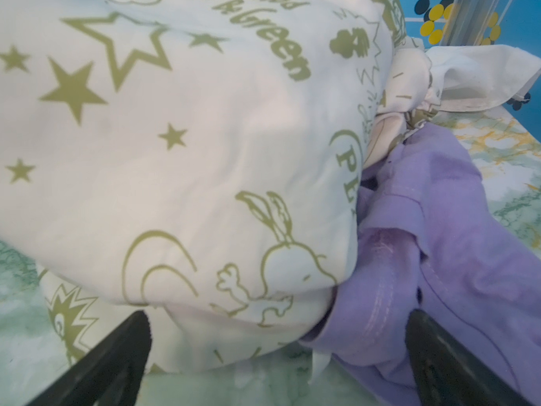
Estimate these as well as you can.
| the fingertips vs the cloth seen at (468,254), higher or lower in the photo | Lower |
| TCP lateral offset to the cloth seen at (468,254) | Right by 9.6 cm |
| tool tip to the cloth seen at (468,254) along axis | 3.7 cm |
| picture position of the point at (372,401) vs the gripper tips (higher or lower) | Lower |
